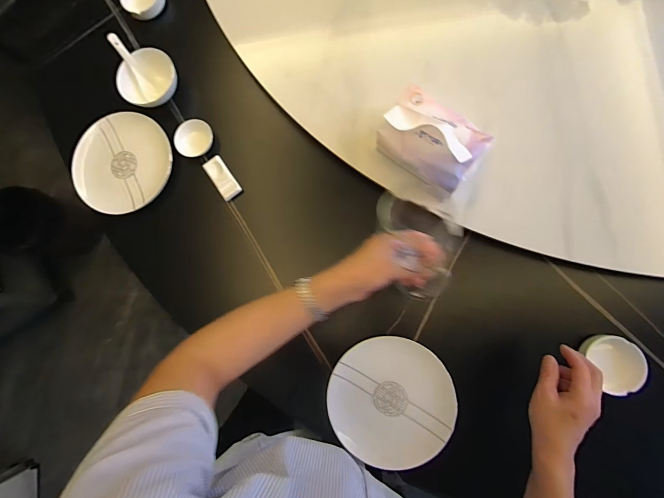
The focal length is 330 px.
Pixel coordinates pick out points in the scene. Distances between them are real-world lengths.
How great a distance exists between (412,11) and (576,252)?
0.519m

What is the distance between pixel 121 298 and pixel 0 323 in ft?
1.598

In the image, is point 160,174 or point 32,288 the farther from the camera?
point 32,288

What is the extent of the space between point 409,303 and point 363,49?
47.6 cm

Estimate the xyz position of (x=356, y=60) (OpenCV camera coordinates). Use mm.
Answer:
(46, -352, 609)

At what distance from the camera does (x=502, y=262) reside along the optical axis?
0.587 m

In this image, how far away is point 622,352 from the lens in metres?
0.507

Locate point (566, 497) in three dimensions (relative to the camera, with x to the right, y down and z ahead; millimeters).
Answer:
(266, 281, 370)

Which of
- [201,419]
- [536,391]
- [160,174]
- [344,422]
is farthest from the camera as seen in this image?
[160,174]

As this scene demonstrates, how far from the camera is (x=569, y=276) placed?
0.543 m

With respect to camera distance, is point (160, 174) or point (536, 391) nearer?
point (536, 391)

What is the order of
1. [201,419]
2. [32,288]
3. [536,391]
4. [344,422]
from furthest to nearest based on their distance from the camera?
[32,288] → [344,422] → [536,391] → [201,419]

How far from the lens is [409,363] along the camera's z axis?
21.41 inches

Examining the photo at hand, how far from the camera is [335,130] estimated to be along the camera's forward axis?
1.919 feet

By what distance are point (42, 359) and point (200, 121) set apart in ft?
5.248

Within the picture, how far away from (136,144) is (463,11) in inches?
26.26

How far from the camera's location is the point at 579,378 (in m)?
0.397

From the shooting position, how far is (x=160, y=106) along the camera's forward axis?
65.8 centimetres

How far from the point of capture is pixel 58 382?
161.3 centimetres

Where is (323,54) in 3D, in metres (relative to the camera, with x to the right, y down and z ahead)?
(-0.017, -0.367, 0.615)

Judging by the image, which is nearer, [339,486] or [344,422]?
[339,486]

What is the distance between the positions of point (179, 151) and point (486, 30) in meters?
0.609

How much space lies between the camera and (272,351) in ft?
1.250
